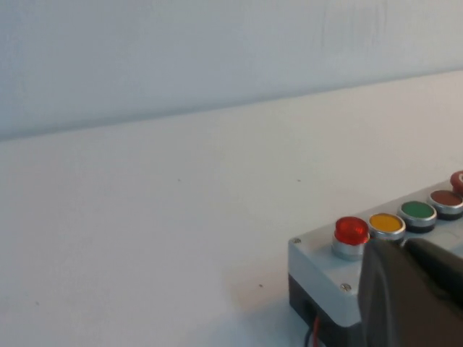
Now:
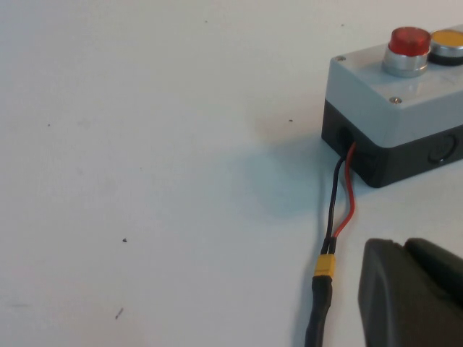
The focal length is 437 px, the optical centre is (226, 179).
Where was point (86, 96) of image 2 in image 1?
[69, 270]
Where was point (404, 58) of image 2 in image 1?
[348, 246]
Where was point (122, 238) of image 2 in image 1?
out of view
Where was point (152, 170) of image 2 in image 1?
out of view
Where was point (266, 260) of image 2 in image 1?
out of view
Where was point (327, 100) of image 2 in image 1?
[290, 275]
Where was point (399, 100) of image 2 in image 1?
[349, 287]
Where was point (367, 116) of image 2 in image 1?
[324, 296]
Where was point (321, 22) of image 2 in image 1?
[281, 178]
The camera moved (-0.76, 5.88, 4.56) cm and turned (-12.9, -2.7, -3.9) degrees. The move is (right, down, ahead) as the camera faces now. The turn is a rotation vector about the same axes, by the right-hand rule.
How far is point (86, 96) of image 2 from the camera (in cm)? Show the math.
Match in image 1: (69, 270)
Lens distortion: small
Without the rotation = (69, 270) rotated by (12.9, 2.7, 3.9) degrees = (92, 160)
Disparity in y = 160 - 96 = 64 px
Pixels from centre = 160 - 179 = -19 px
Depth = (focal length · move down - pixels from centre · move ahead) / disparity = (437 · 5.88 - (-19) · 4.56) / 64 = (2569.56 - (-86.64)) / 64 = 2656.2 / 64 = 41.5 cm
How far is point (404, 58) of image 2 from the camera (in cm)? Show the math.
Match in image 1: (348, 246)
Lens distortion: small
Without the rotation = (348, 246) rotated by (12.9, 2.7, 3.9) degrees = (368, 156)
Disparity in y = 156 - 58 = 98 px
Pixels from centre = 156 - 179 = -23 px
Depth = (focal length · move down - pixels from centre · move ahead) / disparity = (437 · 5.88 - (-23) · 4.56) / 98 = (2569.56 - (-104.88)) / 98 = 2674.44 / 98 = 27.3 cm
